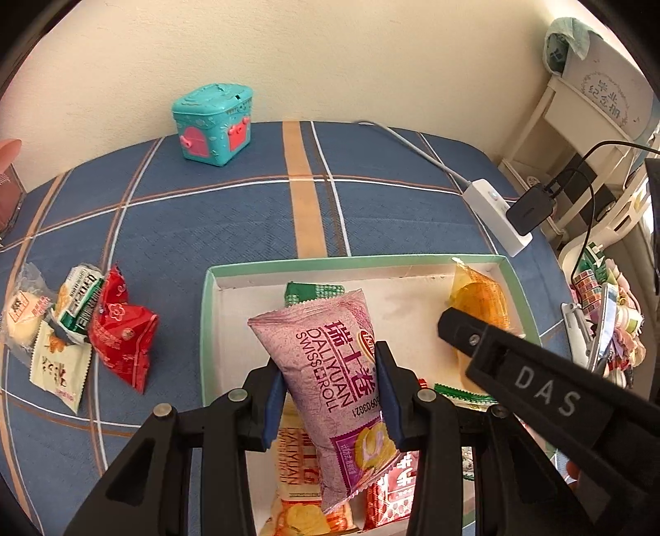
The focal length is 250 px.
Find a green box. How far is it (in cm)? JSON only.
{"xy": [355, 261], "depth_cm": 19.2}
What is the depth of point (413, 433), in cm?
6.5
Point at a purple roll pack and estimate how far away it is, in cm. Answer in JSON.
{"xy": [330, 384], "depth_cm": 9.2}
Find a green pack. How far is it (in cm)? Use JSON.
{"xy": [313, 291], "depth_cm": 17.1}
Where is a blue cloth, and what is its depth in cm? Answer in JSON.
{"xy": [231, 223], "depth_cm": 21.7}
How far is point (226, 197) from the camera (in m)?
0.230
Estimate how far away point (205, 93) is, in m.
0.197
